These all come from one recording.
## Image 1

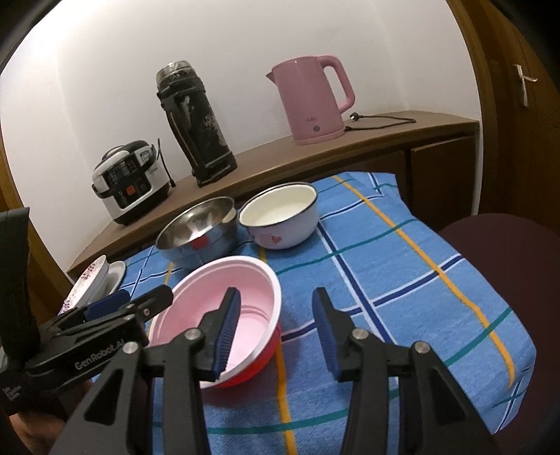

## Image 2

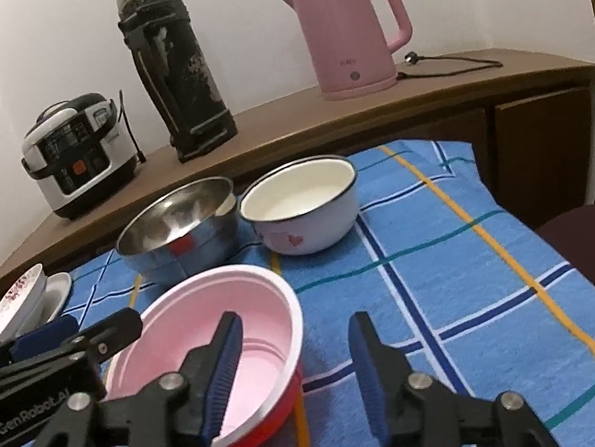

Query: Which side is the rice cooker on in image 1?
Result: left
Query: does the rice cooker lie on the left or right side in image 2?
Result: left
